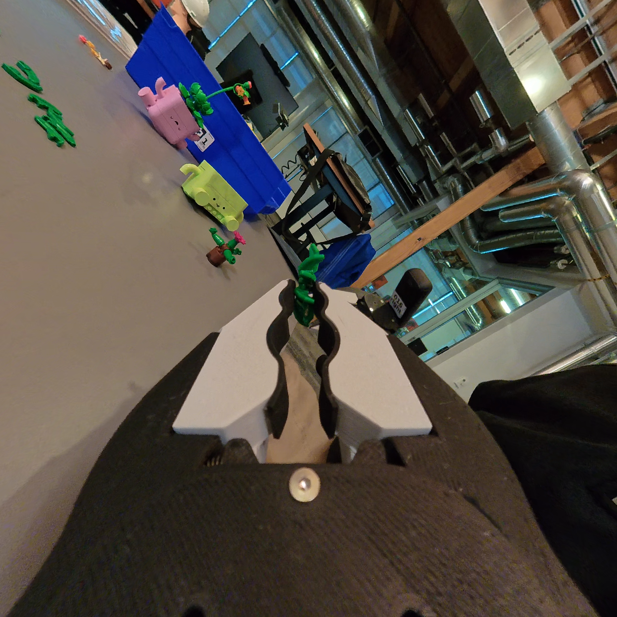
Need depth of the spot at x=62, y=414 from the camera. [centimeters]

I'd say 8.4 cm.

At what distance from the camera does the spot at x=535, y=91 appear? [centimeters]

Depth: 194.4 cm.

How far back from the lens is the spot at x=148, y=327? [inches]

5.3 in from the camera.

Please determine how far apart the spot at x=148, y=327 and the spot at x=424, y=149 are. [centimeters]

About 501.7 cm.

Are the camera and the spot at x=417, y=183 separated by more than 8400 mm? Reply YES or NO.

NO.

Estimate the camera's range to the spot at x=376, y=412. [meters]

Approximately 0.068 m.

